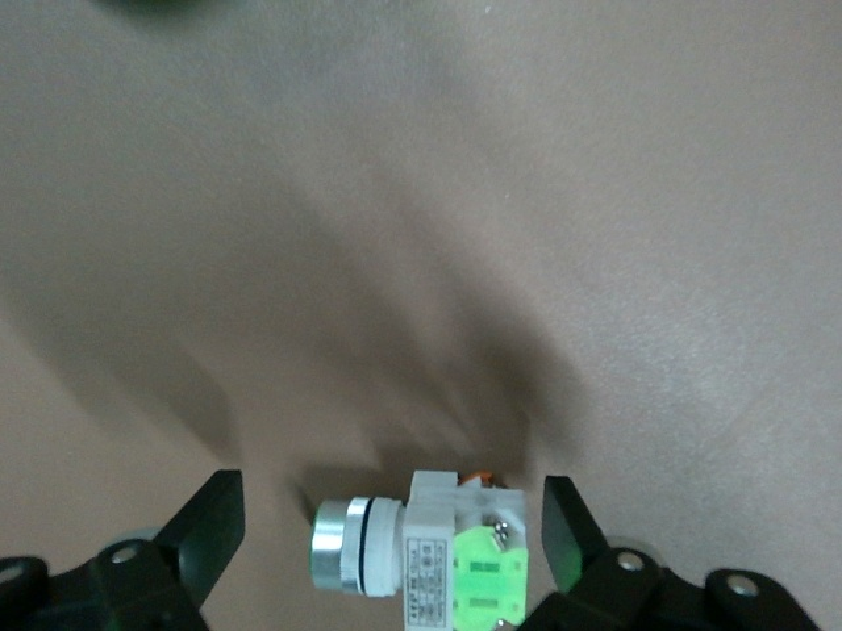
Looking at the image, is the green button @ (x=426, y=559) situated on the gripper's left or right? Right
